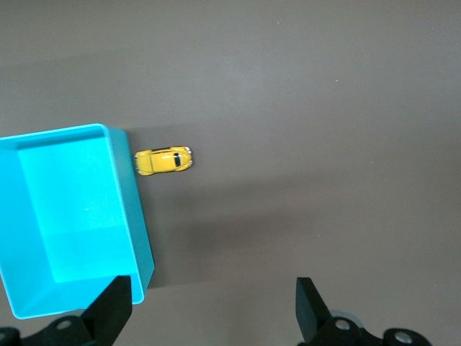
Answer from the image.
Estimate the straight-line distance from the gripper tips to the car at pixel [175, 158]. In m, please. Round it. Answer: Roughly 0.37 meters.
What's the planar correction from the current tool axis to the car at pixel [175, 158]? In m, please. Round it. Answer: Left by 0.09 meters; up by 0.06 meters.
